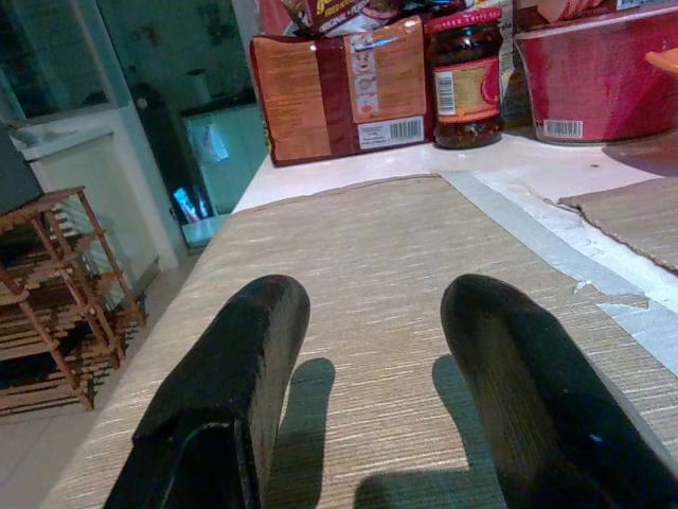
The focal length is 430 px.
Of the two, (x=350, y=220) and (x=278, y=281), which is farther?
(x=350, y=220)

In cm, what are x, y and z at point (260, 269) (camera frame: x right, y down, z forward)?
(-4.6, 1.0, 23.6)

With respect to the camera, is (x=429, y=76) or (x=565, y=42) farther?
(x=429, y=76)

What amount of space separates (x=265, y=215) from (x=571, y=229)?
0.204 m

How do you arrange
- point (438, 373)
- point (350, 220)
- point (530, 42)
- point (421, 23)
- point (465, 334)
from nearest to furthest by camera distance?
point (465, 334), point (438, 373), point (350, 220), point (530, 42), point (421, 23)

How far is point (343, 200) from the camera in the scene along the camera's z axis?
0.312m

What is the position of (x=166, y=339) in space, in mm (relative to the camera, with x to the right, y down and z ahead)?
(-79, 40, 191)

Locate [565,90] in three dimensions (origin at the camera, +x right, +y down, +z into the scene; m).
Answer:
(0.171, -0.123, 0.320)

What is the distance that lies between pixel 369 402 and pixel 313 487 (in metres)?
0.031

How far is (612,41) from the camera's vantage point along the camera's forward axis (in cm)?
28.9

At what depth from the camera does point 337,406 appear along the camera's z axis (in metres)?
0.133

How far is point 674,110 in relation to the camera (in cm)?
31.1

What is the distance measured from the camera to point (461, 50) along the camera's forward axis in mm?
353

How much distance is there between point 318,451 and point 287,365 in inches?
1.35

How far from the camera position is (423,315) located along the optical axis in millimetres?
168

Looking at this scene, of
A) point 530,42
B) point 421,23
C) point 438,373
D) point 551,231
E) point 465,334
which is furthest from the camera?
point 421,23

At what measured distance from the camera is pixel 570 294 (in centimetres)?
16.1

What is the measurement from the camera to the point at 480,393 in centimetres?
9.3

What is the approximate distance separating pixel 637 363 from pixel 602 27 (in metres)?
0.263

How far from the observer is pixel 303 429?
0.127m

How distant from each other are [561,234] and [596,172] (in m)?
0.100

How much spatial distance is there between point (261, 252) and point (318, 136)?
216 mm

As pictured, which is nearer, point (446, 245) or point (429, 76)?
point (446, 245)
